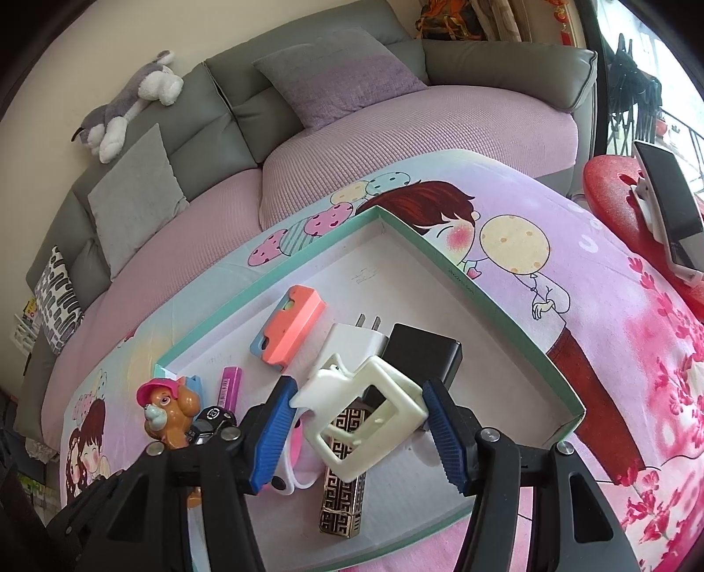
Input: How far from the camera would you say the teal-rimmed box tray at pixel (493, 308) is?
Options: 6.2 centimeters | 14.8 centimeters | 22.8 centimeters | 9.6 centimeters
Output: 14.8 centimeters
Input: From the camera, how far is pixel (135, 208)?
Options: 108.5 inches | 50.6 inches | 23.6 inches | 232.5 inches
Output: 23.6 inches
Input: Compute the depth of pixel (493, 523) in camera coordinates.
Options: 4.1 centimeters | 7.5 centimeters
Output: 4.1 centimeters
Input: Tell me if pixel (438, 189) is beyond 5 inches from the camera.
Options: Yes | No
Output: Yes
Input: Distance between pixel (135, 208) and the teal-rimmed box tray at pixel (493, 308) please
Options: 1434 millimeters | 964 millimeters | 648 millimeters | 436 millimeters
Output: 964 millimeters
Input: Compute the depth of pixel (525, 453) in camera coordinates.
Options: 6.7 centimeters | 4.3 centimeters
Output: 6.7 centimeters
